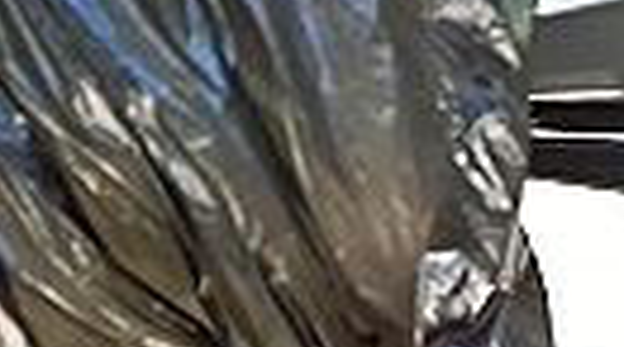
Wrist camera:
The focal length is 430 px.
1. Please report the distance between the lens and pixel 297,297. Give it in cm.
13
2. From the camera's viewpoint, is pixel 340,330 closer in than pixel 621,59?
Yes.
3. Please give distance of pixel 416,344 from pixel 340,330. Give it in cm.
2
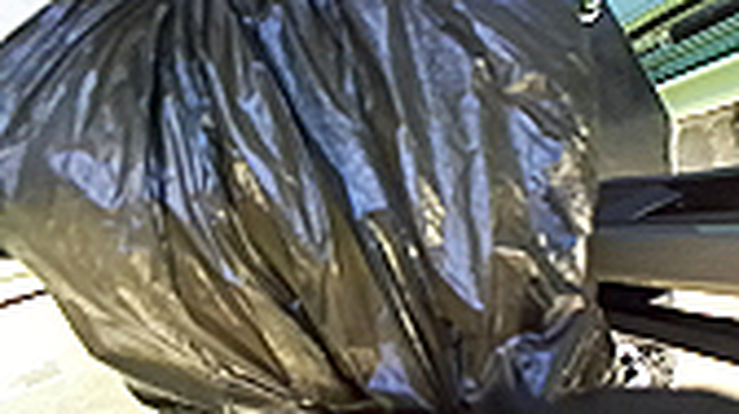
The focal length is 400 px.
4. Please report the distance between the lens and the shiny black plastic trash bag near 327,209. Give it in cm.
13
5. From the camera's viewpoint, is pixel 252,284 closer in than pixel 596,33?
Yes.
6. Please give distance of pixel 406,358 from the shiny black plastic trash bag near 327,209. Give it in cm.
5
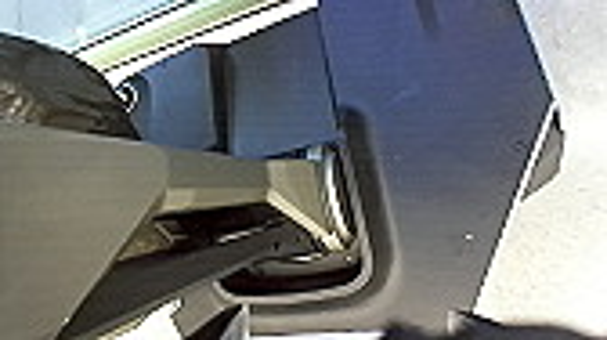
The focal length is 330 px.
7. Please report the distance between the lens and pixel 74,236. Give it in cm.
12
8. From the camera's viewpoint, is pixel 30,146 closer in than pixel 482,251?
Yes.
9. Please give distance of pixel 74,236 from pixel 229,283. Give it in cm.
33
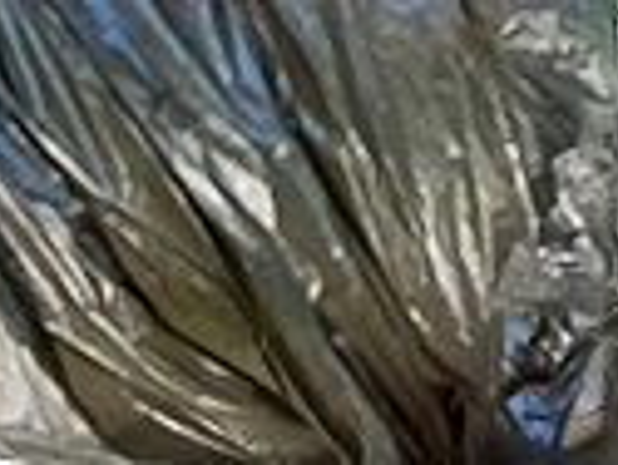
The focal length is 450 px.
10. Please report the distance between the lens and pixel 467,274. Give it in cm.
13
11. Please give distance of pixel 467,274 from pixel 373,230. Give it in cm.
3
